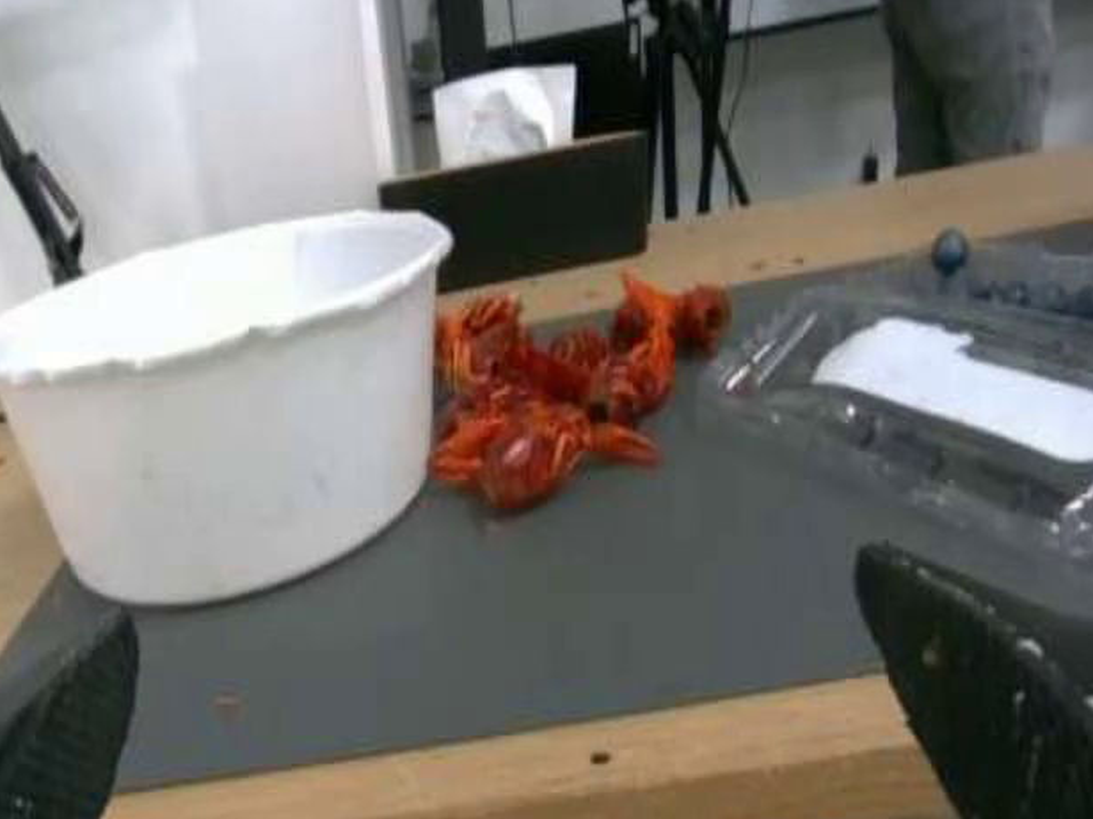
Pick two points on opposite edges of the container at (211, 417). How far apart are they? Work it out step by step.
True size ≈ 17.6 cm
Opposite edges: (37, 487), (432, 329)
Size in pixels = sqrt((432 - 37)^2 + (487 - 329)^2) = 425 px
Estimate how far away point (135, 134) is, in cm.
83.0
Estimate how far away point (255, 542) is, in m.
0.35
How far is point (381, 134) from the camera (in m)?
0.81
